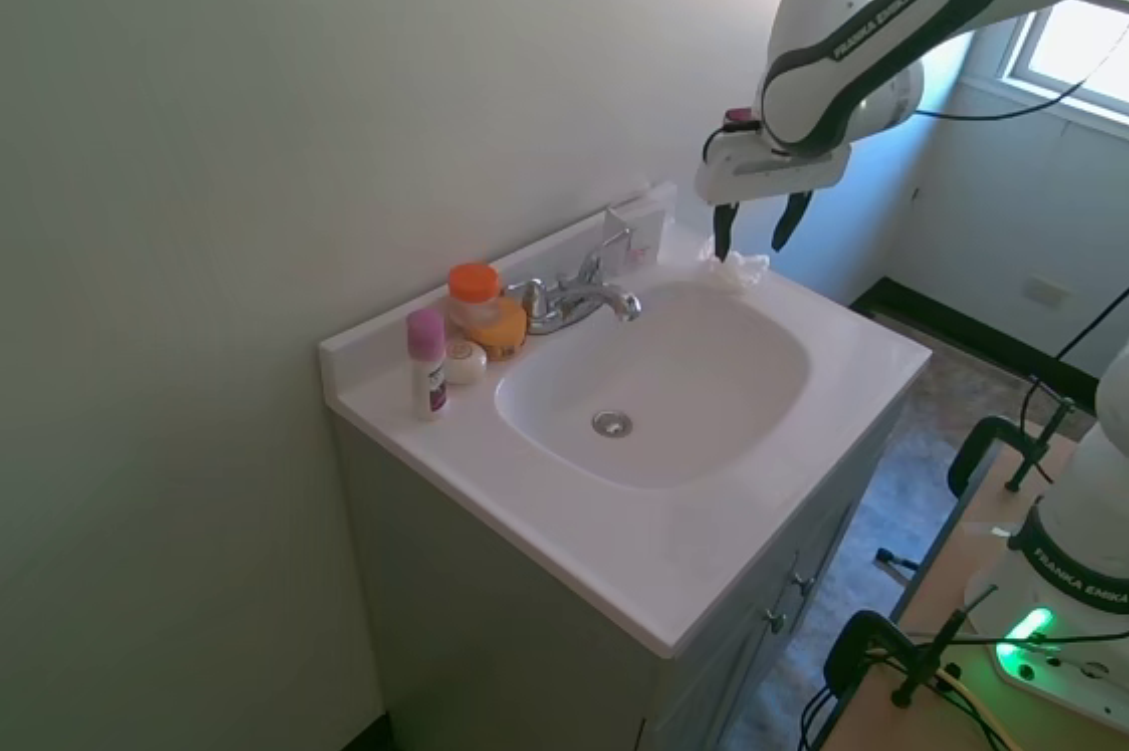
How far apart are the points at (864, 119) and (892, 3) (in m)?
0.124
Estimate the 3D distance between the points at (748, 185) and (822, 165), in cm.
10.4
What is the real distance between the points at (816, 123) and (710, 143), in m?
0.179
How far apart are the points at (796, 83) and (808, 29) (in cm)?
11.1
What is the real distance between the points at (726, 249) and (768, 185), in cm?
10.0
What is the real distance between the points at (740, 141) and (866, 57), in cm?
23.4
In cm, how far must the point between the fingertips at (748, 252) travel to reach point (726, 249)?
5.1
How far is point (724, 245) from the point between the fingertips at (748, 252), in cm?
5.8
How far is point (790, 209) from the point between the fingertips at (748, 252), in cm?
7.8
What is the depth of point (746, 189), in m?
0.944
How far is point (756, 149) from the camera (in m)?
0.905
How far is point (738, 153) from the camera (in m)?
0.897
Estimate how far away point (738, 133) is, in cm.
89.4
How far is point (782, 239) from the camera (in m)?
1.051
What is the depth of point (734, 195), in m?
0.943
